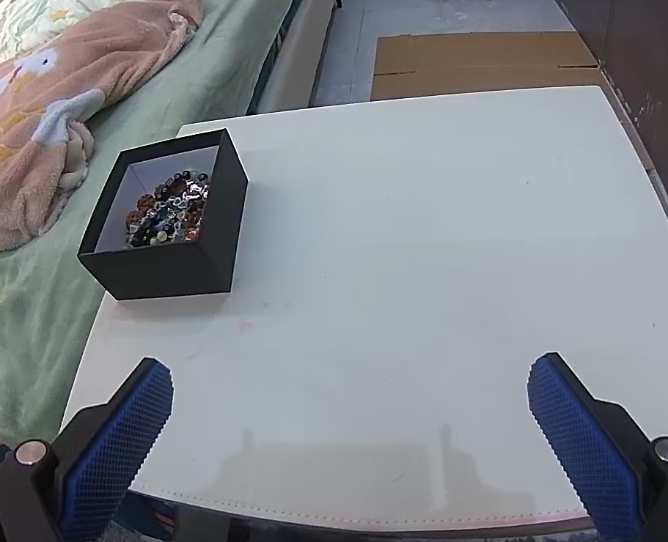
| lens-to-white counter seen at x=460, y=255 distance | 299 mm |
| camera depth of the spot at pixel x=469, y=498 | 209 mm |
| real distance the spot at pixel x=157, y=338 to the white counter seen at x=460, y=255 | 224 mm |
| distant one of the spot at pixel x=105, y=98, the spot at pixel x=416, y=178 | The spot at pixel x=105, y=98 |
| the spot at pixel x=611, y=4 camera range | 875 mm |
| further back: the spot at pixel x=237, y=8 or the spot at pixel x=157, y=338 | The spot at pixel x=237, y=8 |
